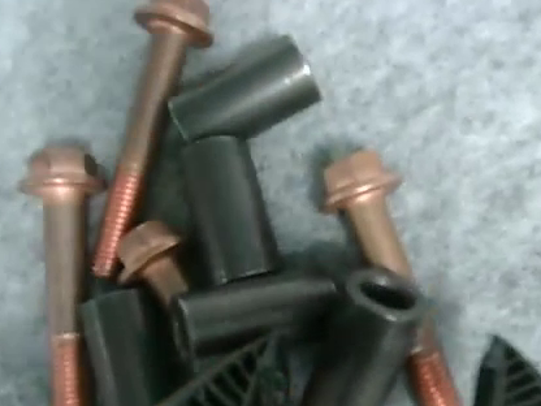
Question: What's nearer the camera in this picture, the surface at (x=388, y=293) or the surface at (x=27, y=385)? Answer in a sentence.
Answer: Checking the surface at (x=388, y=293) against the surface at (x=27, y=385), the one with less depth is the surface at (x=388, y=293).

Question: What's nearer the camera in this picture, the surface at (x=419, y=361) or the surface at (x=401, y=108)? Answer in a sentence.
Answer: Checking the surface at (x=419, y=361) against the surface at (x=401, y=108), the one with less depth is the surface at (x=419, y=361).

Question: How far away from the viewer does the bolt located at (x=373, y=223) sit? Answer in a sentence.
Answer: The scene depth at the bolt located at (x=373, y=223) is 0.133 m.

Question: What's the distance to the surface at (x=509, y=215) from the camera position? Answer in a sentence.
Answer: The camera is separated from the surface at (x=509, y=215) by 0.134 m.

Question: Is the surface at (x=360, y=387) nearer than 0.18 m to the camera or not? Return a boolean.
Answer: true

